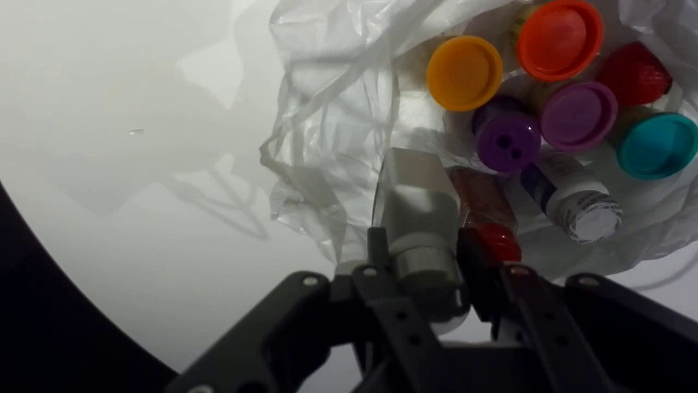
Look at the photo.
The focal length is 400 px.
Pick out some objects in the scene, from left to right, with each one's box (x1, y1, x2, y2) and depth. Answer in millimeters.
white plastic bag: [261, 0, 698, 278], 297 mm
dark purple container: [472, 96, 541, 172], 296 mm
purple lid jar: [530, 80, 618, 152], 287 mm
red plastic object: [596, 42, 672, 105], 281 mm
teal lid jar: [607, 106, 698, 180], 291 mm

